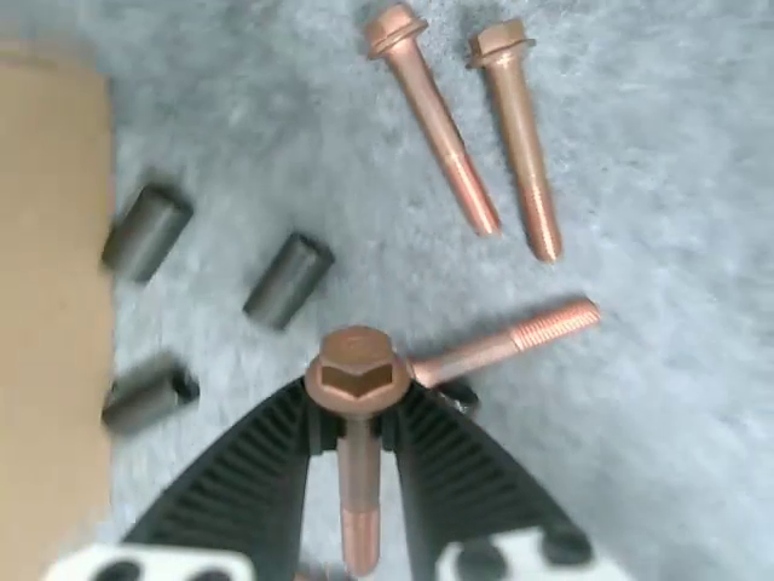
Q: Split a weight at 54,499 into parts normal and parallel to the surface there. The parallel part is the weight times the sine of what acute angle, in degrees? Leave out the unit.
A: 90
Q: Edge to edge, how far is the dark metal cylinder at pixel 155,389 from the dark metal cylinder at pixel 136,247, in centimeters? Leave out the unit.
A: 4
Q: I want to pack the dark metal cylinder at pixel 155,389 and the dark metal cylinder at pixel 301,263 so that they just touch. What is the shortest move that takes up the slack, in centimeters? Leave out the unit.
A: 4
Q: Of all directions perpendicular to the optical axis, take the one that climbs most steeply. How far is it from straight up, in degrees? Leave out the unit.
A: 72
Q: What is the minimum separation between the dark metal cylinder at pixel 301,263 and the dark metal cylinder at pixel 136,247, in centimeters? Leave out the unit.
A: 3
